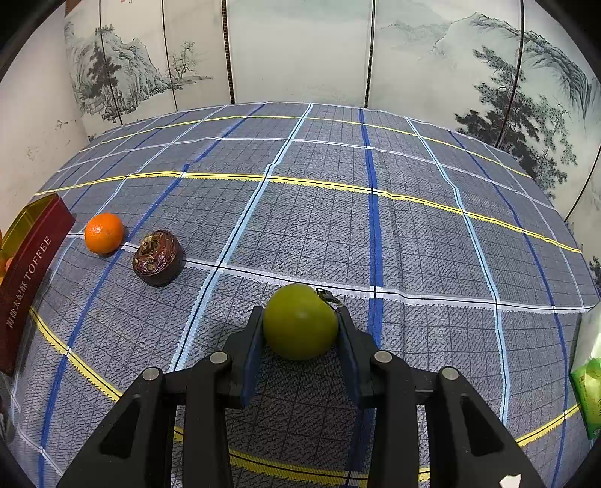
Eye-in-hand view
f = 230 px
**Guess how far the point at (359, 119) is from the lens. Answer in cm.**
35.0 cm

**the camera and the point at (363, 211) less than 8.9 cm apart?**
nope

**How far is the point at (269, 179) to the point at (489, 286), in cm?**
21.9 cm

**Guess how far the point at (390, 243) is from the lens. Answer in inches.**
6.4 in

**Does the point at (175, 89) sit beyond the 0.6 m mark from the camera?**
yep

